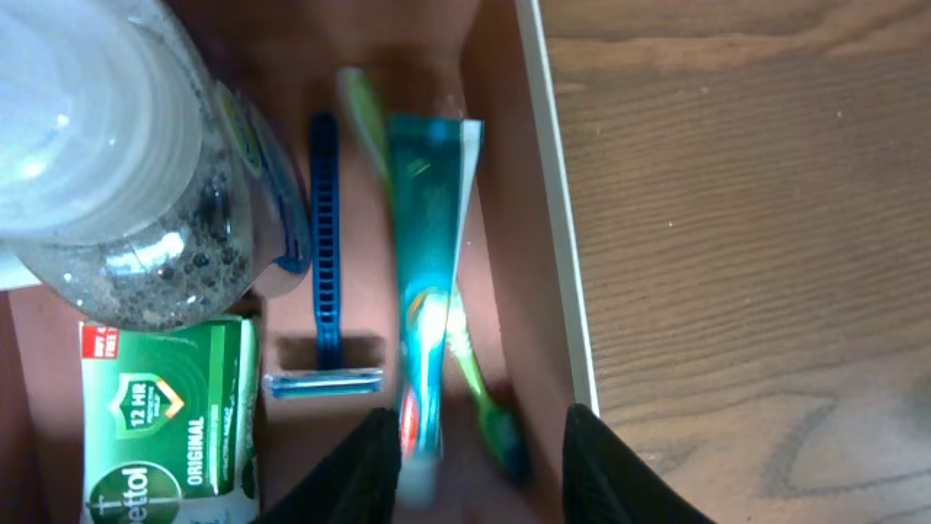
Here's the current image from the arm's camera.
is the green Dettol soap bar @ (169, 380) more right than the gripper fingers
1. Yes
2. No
2
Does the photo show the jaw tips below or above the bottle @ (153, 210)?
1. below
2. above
1
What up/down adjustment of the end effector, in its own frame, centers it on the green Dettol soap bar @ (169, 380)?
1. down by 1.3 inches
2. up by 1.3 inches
1
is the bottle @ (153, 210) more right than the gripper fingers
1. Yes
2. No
2
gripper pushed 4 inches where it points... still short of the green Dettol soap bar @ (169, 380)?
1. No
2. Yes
1
